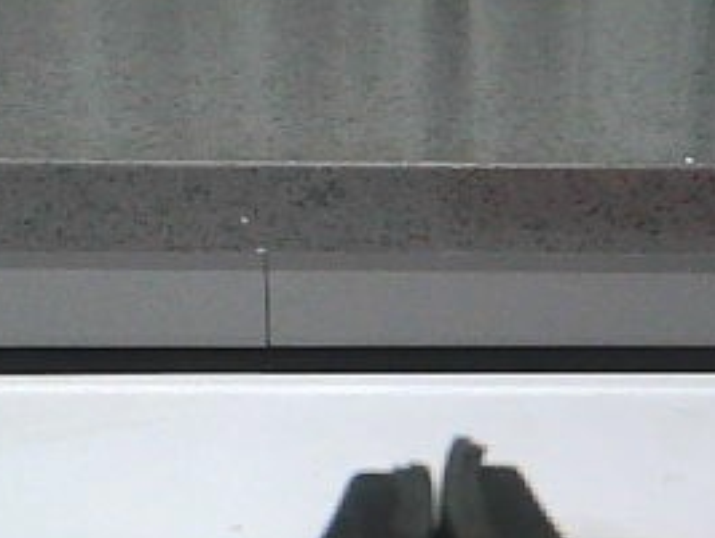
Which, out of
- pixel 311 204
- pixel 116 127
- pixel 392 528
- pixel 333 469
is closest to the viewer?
pixel 392 528

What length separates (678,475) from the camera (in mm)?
497

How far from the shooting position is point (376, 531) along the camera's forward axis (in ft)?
0.35

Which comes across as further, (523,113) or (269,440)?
(523,113)

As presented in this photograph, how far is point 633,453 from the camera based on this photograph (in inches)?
20.15

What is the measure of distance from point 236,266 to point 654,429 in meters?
0.19

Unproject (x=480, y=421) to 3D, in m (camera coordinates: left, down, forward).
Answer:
(-0.050, 0.062, 0.535)

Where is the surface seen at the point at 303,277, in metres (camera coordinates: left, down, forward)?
(0.023, 0.003, 0.563)

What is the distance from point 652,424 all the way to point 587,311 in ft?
0.20

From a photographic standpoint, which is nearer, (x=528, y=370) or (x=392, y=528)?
(x=392, y=528)

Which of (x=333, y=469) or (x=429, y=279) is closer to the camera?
(x=333, y=469)

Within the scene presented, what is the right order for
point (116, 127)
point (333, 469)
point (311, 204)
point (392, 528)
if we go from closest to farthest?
point (392, 528) < point (333, 469) < point (311, 204) < point (116, 127)

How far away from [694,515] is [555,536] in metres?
0.39

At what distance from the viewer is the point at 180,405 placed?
55.3cm

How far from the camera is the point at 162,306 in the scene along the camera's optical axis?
0.57 meters

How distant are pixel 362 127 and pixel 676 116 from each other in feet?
0.47

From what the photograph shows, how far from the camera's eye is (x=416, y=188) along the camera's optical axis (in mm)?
538

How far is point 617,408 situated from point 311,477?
135mm

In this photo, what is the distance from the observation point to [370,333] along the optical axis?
0.58m

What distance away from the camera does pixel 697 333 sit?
57.0 cm

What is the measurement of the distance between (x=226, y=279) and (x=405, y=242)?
0.08m

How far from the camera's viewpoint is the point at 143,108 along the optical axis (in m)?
0.61

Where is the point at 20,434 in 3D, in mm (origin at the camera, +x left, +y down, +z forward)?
(133, 66, 532)
